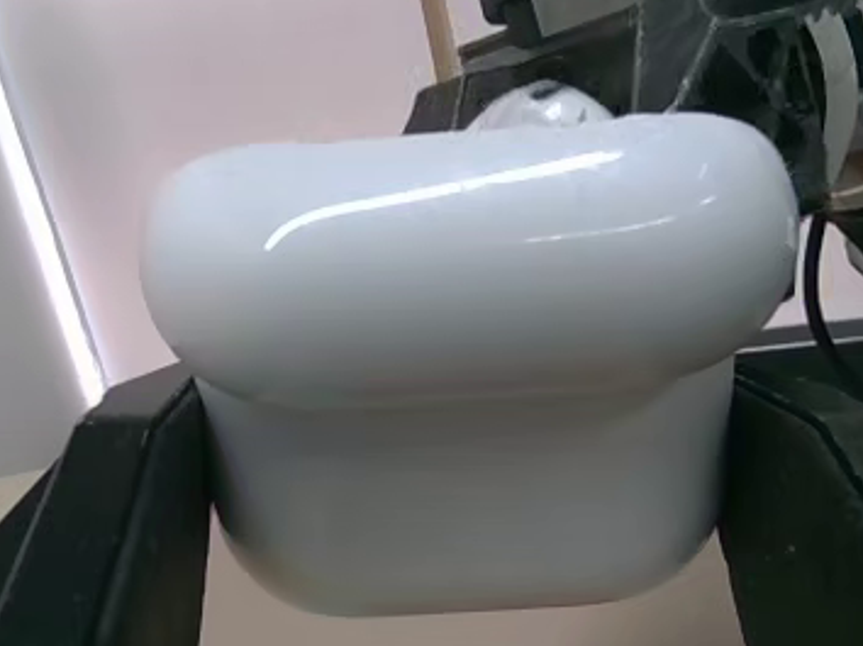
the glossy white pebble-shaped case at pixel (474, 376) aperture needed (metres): 0.05
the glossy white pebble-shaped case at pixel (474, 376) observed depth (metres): 0.08
